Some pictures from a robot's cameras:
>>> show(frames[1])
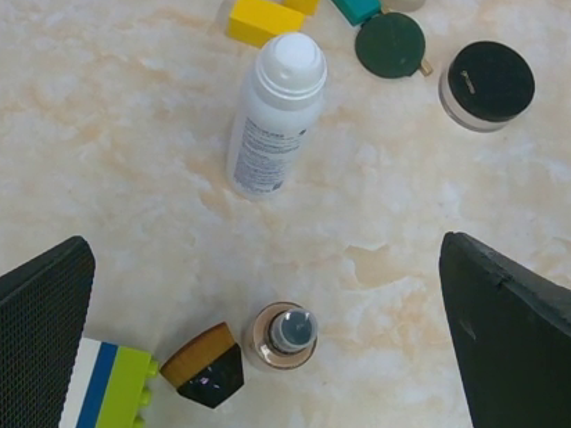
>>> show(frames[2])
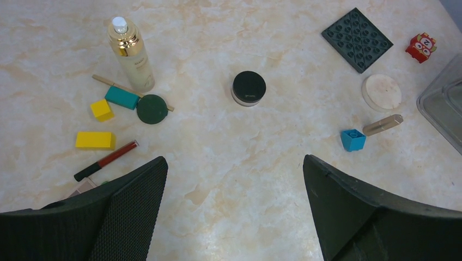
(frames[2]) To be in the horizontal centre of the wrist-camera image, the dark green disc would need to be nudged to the right.
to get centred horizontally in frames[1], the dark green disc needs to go left.
